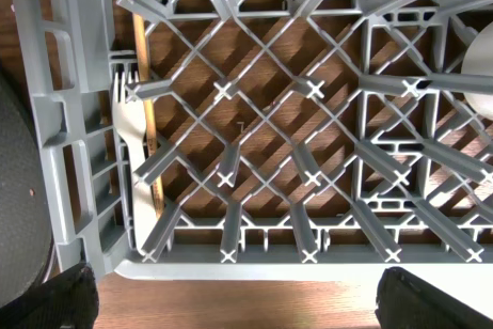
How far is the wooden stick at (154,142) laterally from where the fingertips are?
Left 70 mm
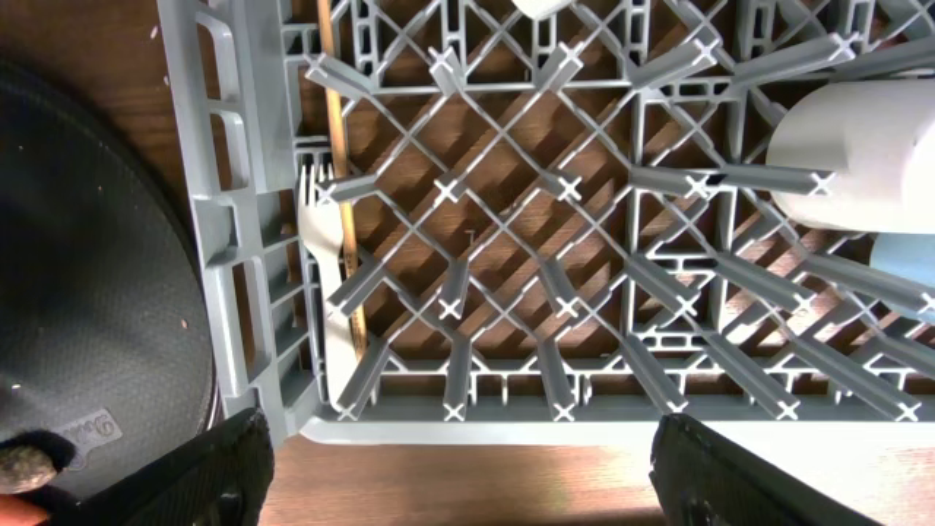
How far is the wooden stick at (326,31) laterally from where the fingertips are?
Left 77 mm
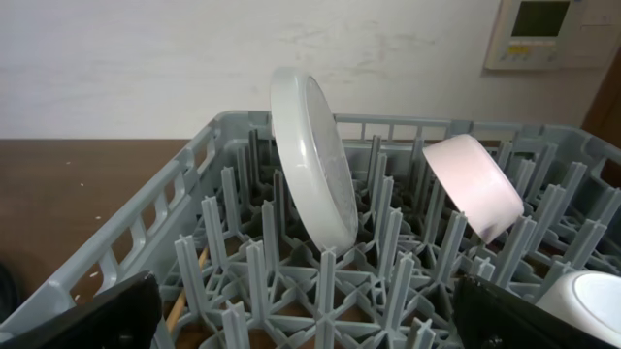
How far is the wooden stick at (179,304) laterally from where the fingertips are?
Left 107 mm
